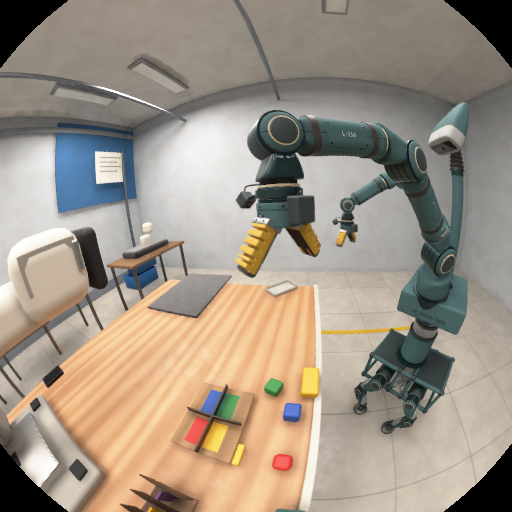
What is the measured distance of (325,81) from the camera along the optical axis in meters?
1.99

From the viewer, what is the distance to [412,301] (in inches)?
21.36

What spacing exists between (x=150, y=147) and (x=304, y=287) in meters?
3.96

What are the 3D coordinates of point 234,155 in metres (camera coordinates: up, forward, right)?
(1.623, 2.784, -0.347)

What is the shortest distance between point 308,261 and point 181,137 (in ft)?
10.46

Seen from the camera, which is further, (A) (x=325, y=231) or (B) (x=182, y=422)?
(A) (x=325, y=231)

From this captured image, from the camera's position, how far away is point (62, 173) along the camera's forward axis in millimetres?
1681

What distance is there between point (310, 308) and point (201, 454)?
73.0 centimetres

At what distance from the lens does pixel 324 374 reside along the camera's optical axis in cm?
121.1

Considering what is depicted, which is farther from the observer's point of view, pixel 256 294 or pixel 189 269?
pixel 189 269

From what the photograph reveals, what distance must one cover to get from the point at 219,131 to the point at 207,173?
76.8 centimetres

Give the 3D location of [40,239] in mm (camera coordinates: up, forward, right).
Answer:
(36, 220, -466)

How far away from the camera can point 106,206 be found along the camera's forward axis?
2760mm

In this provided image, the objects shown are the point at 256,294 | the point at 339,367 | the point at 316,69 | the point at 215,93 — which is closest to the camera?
the point at 256,294

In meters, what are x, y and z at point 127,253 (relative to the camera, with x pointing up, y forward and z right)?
(0.032, 2.062, -1.641)

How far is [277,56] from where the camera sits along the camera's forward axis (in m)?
1.54

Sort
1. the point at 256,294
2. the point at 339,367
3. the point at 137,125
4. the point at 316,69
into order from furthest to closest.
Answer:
the point at 137,125
the point at 316,69
the point at 339,367
the point at 256,294

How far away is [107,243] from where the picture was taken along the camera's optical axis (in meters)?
2.85

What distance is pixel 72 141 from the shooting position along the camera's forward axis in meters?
1.68

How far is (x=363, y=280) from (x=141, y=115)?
5.02 m

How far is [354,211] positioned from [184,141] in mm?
3152

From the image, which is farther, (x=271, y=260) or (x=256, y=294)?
(x=271, y=260)

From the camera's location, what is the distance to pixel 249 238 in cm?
26.7
